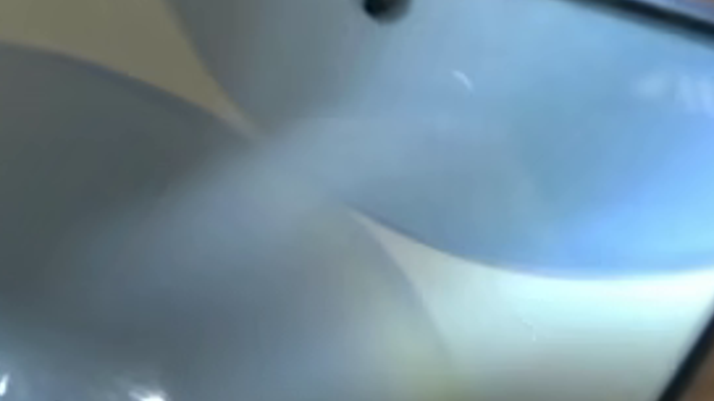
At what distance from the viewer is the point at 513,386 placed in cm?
7.9

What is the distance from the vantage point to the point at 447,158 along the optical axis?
0.069 meters

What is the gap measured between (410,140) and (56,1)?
0.094ft

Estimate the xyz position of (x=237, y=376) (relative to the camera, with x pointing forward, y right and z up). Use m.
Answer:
(0.073, -0.010, -0.015)

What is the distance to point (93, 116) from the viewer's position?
63 mm

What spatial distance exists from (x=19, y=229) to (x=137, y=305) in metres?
0.012

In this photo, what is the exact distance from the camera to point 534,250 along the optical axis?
0.243 ft

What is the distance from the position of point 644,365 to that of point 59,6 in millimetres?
58

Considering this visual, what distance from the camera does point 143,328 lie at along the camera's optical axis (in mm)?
70

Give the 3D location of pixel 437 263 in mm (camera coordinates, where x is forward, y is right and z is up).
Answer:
(73, 6, -5)

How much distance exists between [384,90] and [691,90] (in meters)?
0.023

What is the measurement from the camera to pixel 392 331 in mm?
74

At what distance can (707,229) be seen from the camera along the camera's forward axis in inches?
3.02

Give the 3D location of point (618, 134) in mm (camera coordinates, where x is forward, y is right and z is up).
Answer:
(72, 19, 5)

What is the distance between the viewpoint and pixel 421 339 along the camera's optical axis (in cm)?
7.5

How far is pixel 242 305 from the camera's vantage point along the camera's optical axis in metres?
0.071
